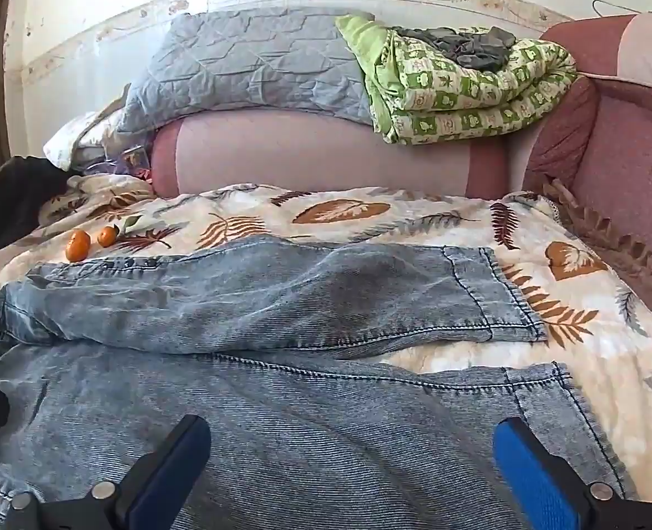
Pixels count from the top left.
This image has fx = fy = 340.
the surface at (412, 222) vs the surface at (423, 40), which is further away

surface at (423, 40)

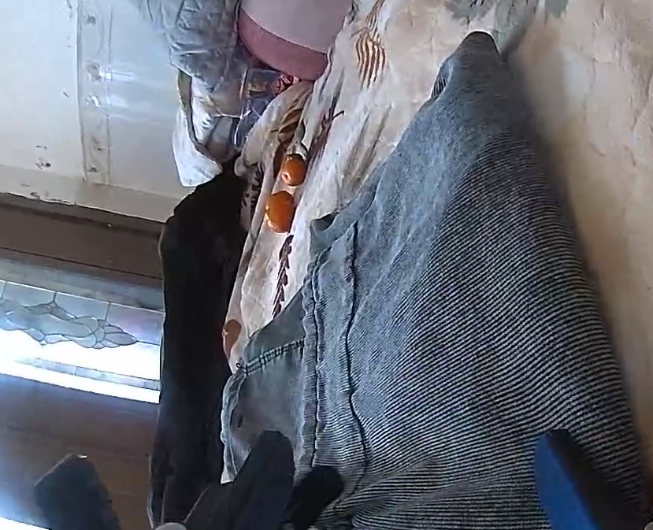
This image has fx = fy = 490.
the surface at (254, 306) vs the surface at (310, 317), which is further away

surface at (254, 306)

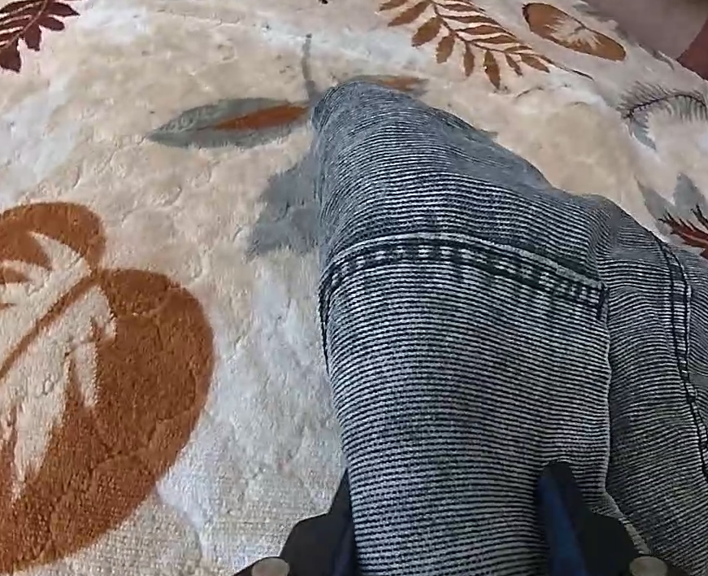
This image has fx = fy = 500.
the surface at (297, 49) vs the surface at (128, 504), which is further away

surface at (297, 49)

